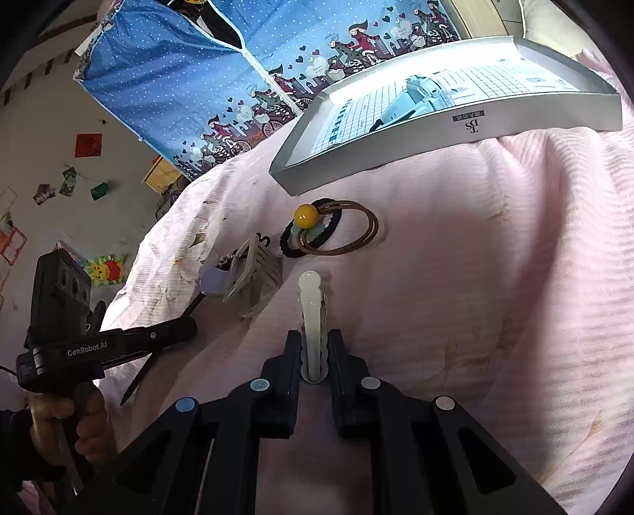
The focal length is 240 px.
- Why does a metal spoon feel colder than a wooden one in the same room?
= Metal conducts heat away from your hand faster than wood does.
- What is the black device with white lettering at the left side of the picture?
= A hand-held gripper labelled GenRobot.AI
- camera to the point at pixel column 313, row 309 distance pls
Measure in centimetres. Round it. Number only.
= 13
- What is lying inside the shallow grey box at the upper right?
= A light blue object is lying in the box, on a white sheet with a blue grid.
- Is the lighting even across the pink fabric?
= No, some parts are bright while others lie in soft shadow.
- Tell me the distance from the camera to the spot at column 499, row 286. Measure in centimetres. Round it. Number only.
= 8
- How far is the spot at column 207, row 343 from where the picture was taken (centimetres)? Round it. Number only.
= 19
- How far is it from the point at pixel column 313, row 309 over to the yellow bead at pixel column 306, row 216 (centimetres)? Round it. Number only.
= 8
